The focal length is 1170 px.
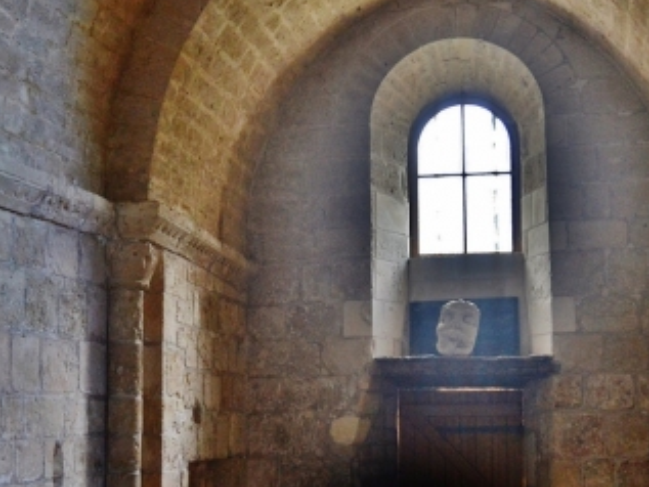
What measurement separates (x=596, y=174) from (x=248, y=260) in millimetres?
2361

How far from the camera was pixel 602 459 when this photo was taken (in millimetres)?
7456

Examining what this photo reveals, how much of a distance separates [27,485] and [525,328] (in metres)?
3.93

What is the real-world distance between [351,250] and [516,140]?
4.80ft

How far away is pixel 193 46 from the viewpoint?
6545mm

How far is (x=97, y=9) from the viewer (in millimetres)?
5990

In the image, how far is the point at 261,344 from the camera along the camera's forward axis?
8.02 m

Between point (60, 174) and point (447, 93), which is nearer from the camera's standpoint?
point (60, 174)

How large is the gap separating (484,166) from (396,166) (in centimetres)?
64

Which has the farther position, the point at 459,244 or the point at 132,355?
the point at 459,244

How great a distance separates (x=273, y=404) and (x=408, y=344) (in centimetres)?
107

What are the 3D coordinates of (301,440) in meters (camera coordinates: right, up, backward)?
(-0.15, -1.33, -7.85)

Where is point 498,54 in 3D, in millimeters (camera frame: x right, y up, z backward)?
(1184, 1292, -8163)

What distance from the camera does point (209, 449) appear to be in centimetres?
717

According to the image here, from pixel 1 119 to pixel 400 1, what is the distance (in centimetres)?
361

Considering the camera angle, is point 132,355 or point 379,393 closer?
point 132,355

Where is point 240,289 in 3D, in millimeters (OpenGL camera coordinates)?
(-572, -314, -7958)

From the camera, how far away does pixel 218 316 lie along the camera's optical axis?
7.49 meters

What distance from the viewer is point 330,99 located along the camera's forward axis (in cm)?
812

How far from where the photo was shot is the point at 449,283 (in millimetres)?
8319

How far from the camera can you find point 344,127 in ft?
26.6
